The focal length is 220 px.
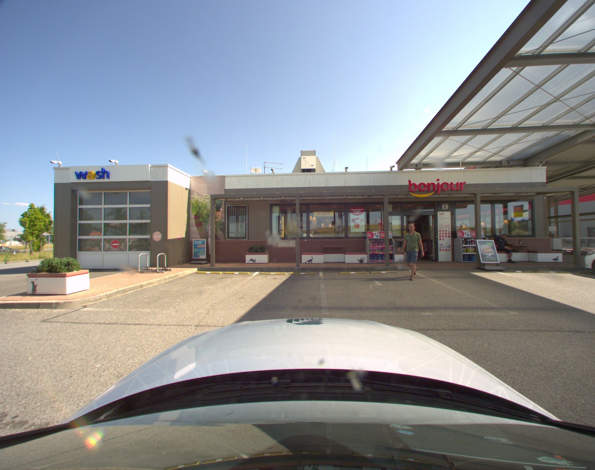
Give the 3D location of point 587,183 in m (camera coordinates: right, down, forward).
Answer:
(23.62, -4.08, 18.42)

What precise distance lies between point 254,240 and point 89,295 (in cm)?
659

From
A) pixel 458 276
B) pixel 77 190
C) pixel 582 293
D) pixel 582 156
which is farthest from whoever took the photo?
pixel 582 156

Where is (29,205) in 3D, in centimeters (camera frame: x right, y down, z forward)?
(-2787, -285, 2278)

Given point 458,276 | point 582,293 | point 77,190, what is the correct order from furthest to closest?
point 77,190 → point 458,276 → point 582,293

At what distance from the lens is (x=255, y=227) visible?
11.1m

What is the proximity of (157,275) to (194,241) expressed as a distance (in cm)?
354

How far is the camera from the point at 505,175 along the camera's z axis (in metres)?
10.5

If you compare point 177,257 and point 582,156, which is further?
point 582,156

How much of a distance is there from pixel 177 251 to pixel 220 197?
3270 mm

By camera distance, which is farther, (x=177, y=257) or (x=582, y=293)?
(x=177, y=257)

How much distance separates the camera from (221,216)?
36.7 feet

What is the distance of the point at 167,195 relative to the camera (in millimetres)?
9562

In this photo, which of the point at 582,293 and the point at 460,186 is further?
the point at 460,186

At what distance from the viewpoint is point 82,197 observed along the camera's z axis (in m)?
10.9

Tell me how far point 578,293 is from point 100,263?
53.1ft

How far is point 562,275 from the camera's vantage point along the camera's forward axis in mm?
7322

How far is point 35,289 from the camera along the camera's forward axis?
632cm

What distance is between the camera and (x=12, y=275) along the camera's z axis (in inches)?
348

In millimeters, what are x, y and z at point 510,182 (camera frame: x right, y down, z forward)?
(9853, -2372, 10503)

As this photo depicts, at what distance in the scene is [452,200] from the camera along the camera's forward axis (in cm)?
1062

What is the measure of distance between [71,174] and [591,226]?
43.9 meters

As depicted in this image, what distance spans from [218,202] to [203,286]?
5.66 metres
